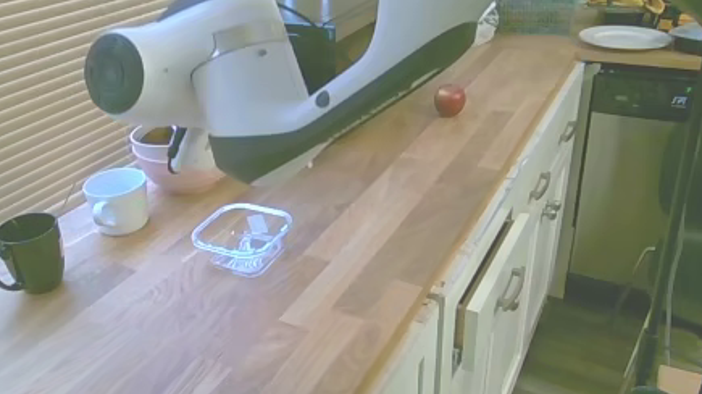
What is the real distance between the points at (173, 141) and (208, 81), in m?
0.171
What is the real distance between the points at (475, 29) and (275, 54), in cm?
17.1
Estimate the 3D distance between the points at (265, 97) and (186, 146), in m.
0.207
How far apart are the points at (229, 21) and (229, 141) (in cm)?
10.0
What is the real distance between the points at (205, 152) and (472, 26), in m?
0.388
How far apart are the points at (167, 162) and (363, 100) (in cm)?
30.2
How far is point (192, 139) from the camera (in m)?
0.709
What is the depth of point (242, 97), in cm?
53.2
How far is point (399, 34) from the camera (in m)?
0.444
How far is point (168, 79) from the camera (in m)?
0.539
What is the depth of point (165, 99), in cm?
55.1
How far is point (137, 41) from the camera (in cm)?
52.4
